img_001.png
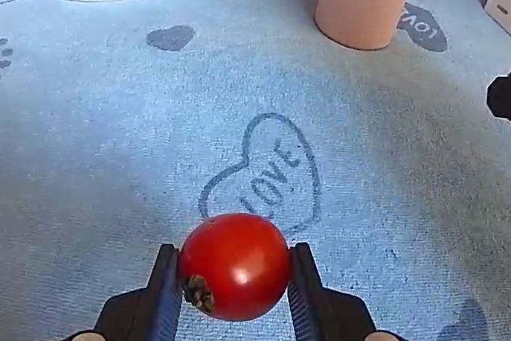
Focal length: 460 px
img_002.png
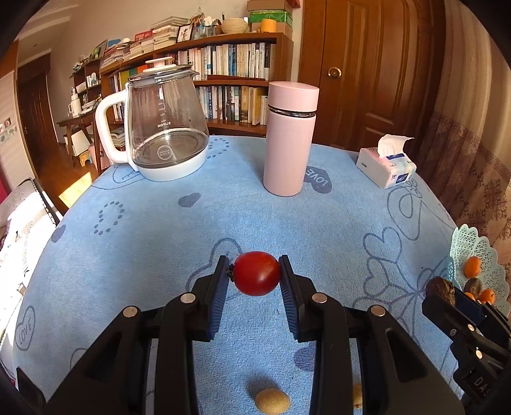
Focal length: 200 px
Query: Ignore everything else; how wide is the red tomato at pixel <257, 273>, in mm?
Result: Somewhere near 30 mm.
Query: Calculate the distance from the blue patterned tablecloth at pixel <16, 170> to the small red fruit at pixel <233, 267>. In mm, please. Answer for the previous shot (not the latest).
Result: Best guess: 145 mm.
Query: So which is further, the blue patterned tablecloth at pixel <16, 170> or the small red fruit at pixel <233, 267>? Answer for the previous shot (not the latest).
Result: The blue patterned tablecloth, it's more distant.
